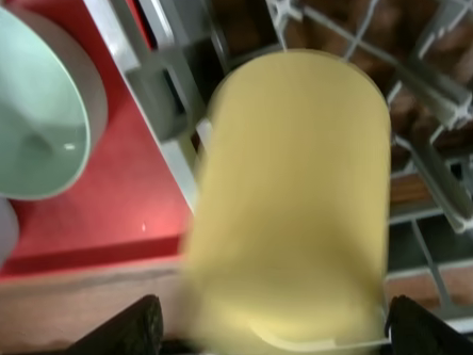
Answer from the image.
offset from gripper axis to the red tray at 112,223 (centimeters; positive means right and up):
[-13.5, -7.4]
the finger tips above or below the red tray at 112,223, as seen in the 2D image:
below
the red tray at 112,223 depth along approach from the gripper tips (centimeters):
17.1
